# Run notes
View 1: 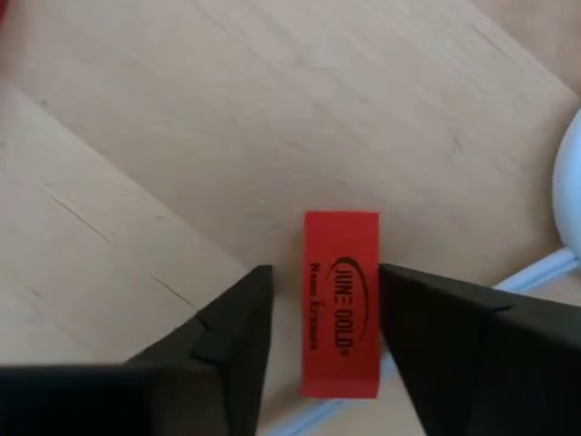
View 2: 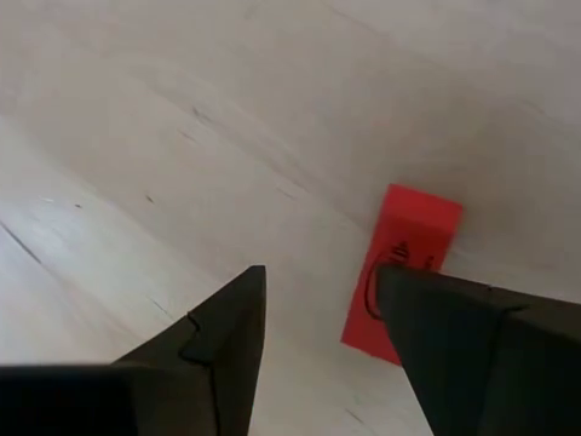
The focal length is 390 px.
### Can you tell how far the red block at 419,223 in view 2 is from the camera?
around 95 millimetres

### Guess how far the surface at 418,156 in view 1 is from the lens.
around 99 millimetres

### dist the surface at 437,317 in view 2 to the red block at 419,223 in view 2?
around 27 millimetres

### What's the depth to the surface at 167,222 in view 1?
around 101 millimetres

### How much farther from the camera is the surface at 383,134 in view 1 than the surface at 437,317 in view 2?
23 millimetres

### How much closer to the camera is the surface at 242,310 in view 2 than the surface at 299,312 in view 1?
27 millimetres

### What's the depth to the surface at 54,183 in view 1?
around 100 millimetres

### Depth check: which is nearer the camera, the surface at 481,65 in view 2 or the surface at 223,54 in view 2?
the surface at 481,65 in view 2

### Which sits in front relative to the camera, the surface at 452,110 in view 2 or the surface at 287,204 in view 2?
the surface at 452,110 in view 2

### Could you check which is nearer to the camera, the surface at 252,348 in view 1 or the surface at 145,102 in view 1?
the surface at 252,348 in view 1

